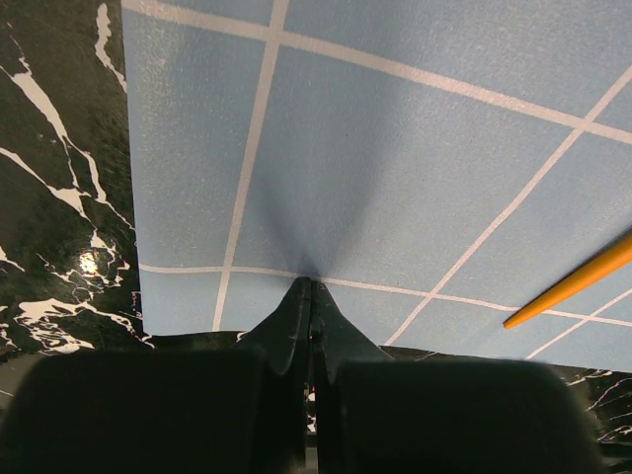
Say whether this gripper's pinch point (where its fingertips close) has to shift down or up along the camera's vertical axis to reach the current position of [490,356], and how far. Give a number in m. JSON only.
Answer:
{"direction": "down", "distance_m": 0.041}

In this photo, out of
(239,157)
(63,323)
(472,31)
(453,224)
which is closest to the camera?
(472,31)

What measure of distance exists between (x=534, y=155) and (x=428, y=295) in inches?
2.74

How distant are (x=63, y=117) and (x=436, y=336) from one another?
0.541ft

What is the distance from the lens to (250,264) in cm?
13.7

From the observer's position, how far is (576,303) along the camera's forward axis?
16.2 cm

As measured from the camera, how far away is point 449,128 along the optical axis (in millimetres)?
99

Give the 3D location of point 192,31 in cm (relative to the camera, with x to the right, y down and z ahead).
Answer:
(-2.6, -4.4, 7.9)

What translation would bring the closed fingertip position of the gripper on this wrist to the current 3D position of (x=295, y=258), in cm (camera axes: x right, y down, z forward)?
(-0.6, -1.3, -1.3)

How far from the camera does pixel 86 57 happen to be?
3.31 inches

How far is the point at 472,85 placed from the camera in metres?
0.090

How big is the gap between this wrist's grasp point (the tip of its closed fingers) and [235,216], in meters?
0.046

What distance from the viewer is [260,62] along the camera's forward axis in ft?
0.278

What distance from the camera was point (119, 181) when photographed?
11.0 centimetres

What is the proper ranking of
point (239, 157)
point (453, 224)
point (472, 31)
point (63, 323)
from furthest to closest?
point (63, 323), point (453, 224), point (239, 157), point (472, 31)

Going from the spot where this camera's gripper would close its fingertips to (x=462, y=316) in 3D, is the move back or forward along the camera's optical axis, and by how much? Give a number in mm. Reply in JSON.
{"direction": "forward", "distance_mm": 19}

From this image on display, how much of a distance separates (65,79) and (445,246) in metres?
0.119

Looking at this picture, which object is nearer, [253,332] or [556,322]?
[253,332]

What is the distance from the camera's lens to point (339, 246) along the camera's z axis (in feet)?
0.432

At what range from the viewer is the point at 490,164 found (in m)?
0.108

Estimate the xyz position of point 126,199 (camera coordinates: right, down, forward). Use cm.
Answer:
(-5.7, -1.2, 11.5)

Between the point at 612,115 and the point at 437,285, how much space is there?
7.8 centimetres

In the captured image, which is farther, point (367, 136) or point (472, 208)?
point (472, 208)

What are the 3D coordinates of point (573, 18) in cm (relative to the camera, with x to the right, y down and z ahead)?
(5.4, -4.7, 8.0)

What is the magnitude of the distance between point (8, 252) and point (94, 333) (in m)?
0.058

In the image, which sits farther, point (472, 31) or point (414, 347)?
point (414, 347)

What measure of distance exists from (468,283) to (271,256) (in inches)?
3.06
